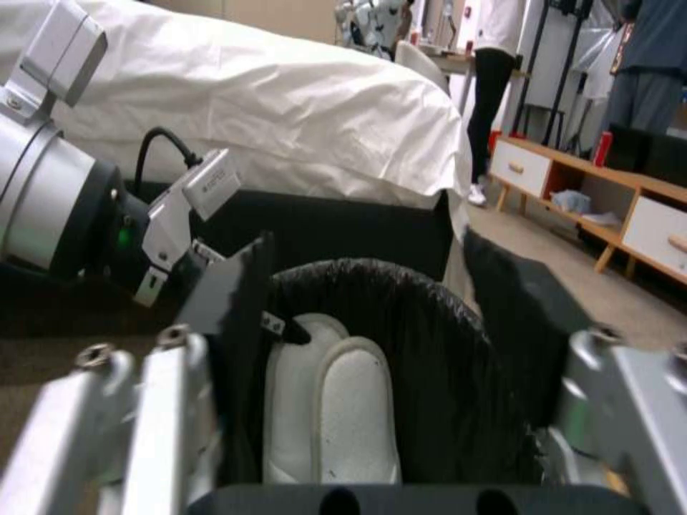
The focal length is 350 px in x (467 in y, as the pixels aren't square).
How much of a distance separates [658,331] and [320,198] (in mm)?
1454

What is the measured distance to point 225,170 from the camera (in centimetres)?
26.3

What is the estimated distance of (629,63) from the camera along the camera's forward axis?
2153 mm

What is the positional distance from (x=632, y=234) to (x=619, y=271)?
25.7cm

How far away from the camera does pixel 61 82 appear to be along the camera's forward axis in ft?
0.683

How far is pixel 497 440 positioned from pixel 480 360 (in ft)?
0.141

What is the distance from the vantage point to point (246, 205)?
27.71 inches

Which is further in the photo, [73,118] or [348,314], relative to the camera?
[73,118]

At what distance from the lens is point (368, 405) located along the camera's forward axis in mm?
313

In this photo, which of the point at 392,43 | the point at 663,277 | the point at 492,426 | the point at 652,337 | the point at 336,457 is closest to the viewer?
the point at 492,426

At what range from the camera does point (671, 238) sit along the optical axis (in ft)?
4.836

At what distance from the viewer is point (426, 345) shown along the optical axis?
12.03 inches

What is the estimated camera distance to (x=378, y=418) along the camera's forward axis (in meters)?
0.317

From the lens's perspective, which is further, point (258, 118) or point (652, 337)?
point (652, 337)

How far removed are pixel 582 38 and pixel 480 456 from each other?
479.7 cm

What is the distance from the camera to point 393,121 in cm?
71.9

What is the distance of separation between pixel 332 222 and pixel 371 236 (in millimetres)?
98

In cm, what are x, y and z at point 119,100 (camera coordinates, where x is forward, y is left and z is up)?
(55.3, 36.2, 18.8)

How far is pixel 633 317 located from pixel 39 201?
1830 mm

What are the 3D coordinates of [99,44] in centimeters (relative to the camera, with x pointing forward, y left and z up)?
(22.0, 15.7, 10.1)

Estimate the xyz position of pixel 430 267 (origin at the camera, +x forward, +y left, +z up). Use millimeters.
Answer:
(864, -209, -19)

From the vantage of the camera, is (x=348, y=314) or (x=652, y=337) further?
(x=652, y=337)

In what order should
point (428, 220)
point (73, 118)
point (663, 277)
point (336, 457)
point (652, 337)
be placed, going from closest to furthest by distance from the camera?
point (336, 457), point (73, 118), point (428, 220), point (652, 337), point (663, 277)
